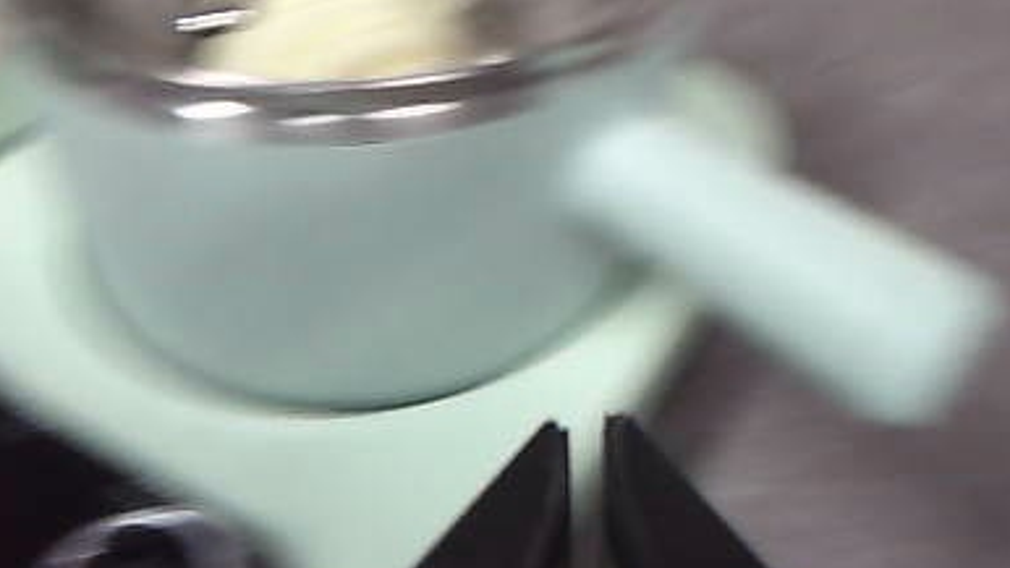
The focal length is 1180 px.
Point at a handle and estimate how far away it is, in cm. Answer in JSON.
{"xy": [864, 304], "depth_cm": 20.9}
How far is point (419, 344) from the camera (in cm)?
25.4
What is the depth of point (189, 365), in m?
0.268
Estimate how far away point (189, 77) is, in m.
0.211
